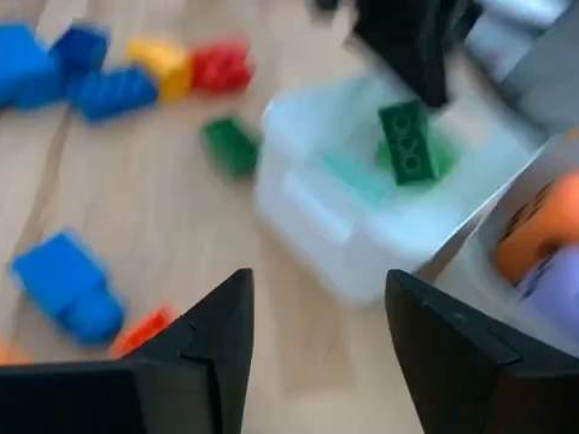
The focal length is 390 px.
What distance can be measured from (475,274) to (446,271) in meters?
0.027

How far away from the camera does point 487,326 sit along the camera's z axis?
2.81 inches

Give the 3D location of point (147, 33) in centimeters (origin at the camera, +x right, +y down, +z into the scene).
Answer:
(-15.0, -19.4, 41.0)

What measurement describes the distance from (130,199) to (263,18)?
338 mm

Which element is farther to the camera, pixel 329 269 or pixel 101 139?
pixel 101 139

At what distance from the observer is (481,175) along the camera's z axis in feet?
1.119

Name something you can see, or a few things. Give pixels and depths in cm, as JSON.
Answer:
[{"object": "green brick", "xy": [411, 142], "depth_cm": 29.7}]

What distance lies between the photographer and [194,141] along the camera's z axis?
0.329 meters

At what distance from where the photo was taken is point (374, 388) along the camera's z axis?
0.239m

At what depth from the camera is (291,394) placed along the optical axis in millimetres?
224

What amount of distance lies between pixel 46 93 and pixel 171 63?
0.101m

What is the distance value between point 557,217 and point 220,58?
0.306m

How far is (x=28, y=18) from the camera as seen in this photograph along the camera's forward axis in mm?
371

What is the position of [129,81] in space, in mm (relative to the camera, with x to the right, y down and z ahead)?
(-133, -112, 322)

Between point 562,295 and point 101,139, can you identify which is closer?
point 562,295

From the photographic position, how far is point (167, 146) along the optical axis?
318 mm

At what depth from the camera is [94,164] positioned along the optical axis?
287 millimetres

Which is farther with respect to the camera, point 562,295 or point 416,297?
point 562,295
